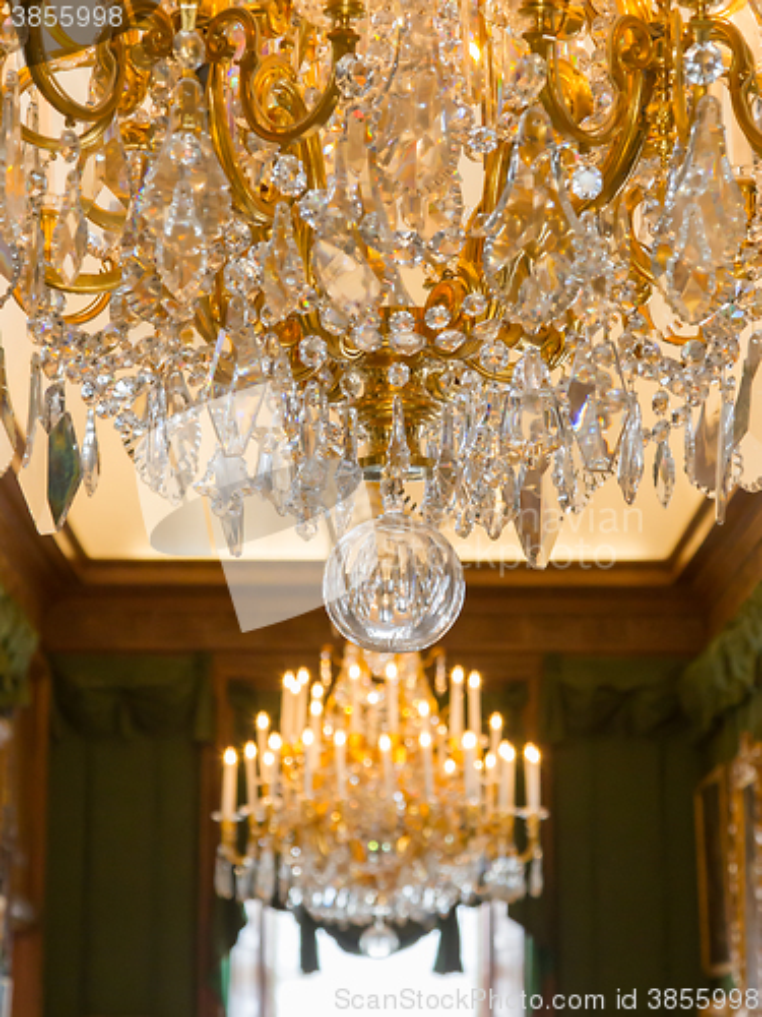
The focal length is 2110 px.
1. Please check if the crystal glass ball @ x=393, y=584's width goes beyond 0.63 ft.
no
2. Using depth, how far is the hanging crystal pendant @ x=700, y=220 from the gilded brass chandelier arm @ x=220, y=110 (feet)? A rough figure will do. Digits only.
1
